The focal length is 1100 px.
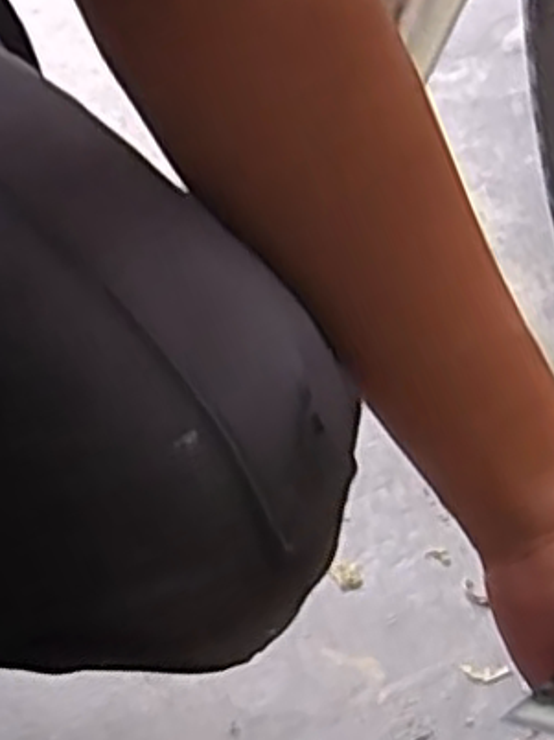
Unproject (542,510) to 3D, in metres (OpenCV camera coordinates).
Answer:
(0.093, 0.049, 0.381)

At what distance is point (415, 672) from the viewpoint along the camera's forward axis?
56.4 centimetres

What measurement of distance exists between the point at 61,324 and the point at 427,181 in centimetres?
15.0

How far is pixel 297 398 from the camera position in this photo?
316mm

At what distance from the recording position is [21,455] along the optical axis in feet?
0.966

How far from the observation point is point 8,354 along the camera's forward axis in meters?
0.296

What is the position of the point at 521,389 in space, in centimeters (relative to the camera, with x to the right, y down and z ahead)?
(8.5, 0.7, 38.6)

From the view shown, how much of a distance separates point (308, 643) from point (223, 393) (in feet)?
1.010

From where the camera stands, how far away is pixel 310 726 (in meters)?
0.546

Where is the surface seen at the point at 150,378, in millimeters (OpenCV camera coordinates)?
(-34, 3, 298)

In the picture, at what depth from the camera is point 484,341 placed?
0.389 m

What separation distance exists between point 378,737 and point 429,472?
200 millimetres

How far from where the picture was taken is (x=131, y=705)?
564mm

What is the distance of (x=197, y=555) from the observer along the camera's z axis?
0.292 m

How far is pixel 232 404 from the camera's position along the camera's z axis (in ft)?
0.994
